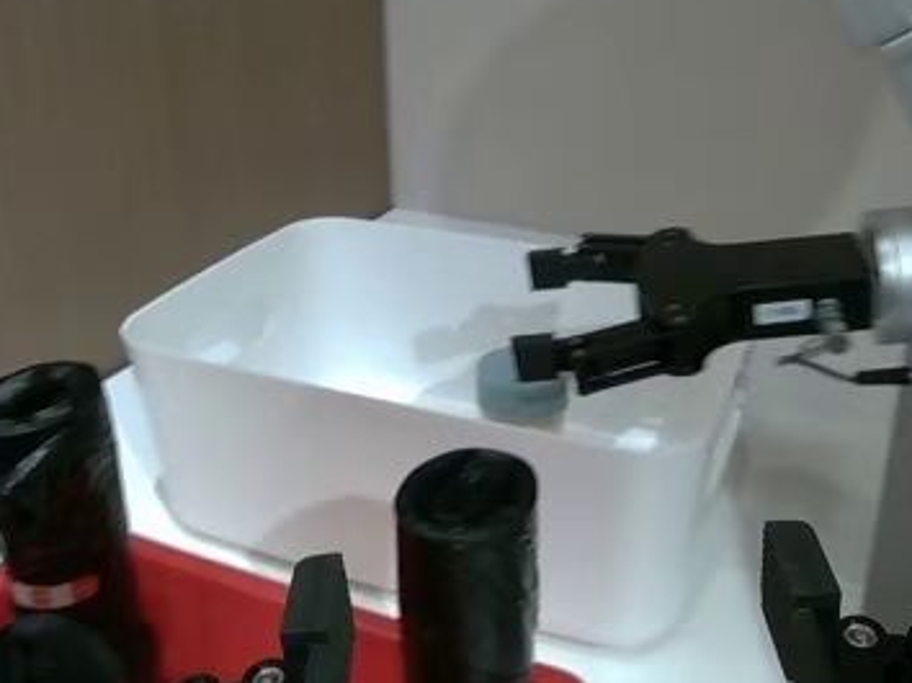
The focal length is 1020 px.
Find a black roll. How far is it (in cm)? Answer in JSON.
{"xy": [467, 511], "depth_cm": 29.3}
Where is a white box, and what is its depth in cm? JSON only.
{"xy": [243, 387], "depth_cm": 46.6}
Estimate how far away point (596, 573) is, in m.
0.44
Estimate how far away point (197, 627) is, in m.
0.41
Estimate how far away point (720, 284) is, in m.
0.42
